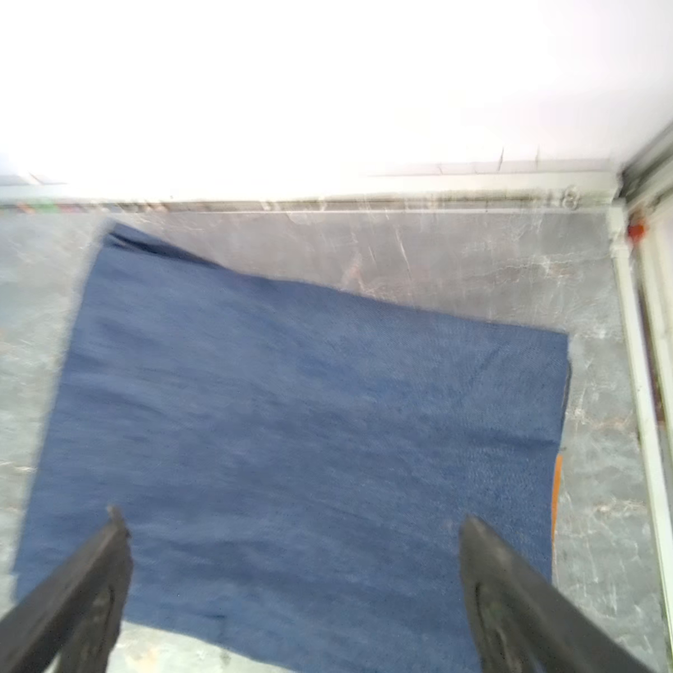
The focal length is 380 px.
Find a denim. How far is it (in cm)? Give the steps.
Pixel: (295, 426)
Edges: (54, 409), (550, 532)
Apparent span = √((550 − 54)² + (532 − 409)²) = 511 px
True span ≈ 31.5 cm
Depth = focal length × true span / apparent span = 380 × 31.5 / 511 = 23.4 cm
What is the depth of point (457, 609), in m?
0.216
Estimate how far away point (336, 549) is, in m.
0.234
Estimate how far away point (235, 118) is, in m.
0.271
